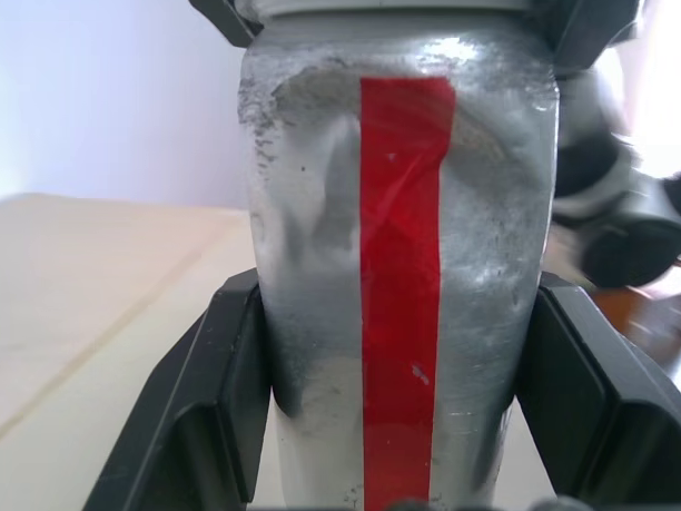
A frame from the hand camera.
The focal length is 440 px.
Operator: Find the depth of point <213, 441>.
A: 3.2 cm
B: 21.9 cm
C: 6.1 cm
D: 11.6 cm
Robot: C
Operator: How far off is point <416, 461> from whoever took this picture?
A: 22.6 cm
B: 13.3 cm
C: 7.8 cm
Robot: C
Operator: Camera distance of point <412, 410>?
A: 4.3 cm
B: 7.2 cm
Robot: B
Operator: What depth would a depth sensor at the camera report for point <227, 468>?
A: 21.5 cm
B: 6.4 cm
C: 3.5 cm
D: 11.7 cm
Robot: B
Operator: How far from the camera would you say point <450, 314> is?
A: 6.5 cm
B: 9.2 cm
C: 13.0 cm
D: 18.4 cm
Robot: A
